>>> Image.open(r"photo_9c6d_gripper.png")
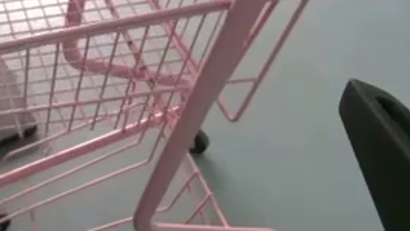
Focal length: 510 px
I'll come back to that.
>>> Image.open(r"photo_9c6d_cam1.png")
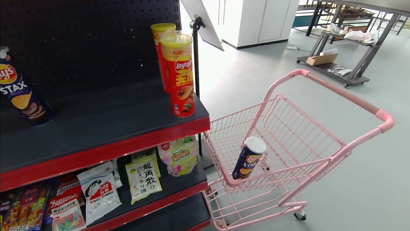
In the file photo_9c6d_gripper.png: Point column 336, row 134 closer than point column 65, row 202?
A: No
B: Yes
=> A
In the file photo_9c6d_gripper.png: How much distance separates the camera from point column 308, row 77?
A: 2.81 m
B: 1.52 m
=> B
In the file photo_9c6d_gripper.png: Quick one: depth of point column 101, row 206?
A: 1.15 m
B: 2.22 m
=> A
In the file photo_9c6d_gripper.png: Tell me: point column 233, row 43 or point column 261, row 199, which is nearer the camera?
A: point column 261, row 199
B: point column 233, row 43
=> B
